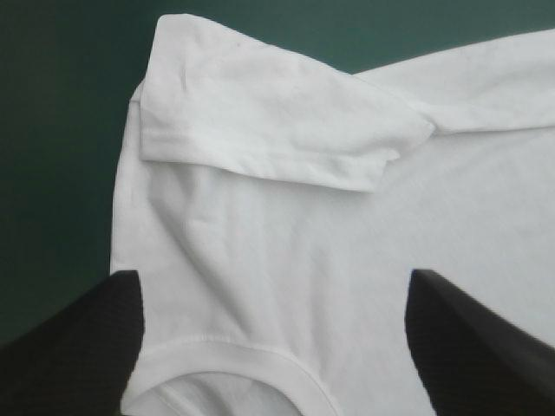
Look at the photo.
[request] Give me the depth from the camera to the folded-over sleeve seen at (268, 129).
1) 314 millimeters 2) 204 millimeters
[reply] 1
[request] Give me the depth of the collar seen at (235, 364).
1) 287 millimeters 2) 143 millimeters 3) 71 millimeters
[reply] 1
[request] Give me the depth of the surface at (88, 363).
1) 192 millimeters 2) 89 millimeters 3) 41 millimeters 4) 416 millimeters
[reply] 2
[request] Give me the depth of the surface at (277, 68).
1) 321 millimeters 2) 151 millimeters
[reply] 1
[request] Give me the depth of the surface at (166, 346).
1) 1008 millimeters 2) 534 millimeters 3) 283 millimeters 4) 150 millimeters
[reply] 3
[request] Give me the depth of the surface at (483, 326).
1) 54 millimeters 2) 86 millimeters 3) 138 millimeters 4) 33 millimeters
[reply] 2
